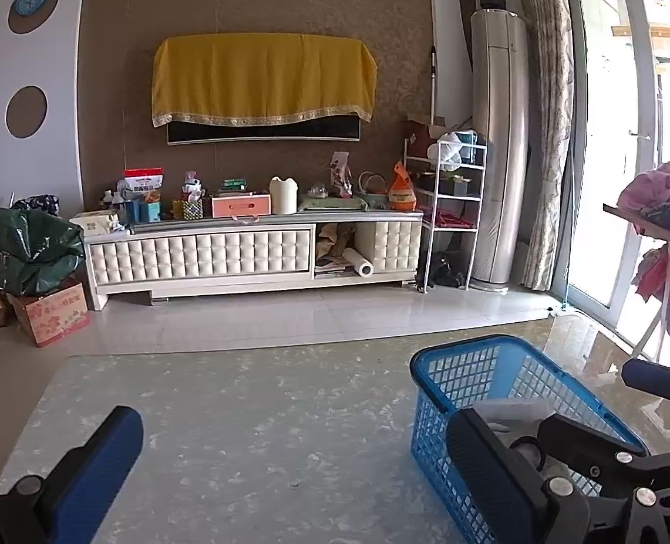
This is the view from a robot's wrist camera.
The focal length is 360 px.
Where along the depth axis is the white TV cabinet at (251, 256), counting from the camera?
171.6cm.
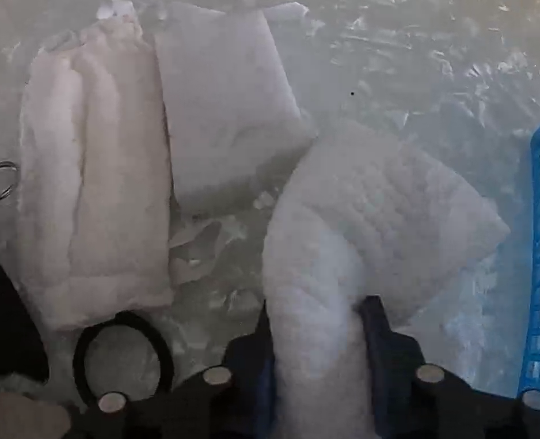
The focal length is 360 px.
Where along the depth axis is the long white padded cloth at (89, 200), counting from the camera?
12.1cm.
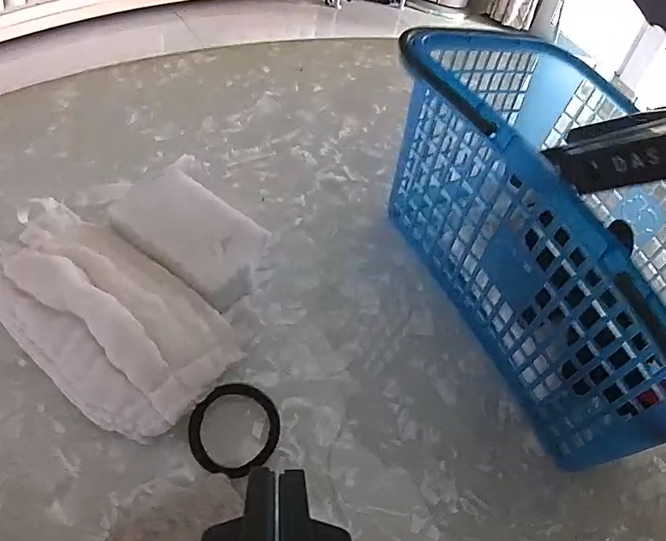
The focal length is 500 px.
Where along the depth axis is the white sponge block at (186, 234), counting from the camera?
28.7cm.
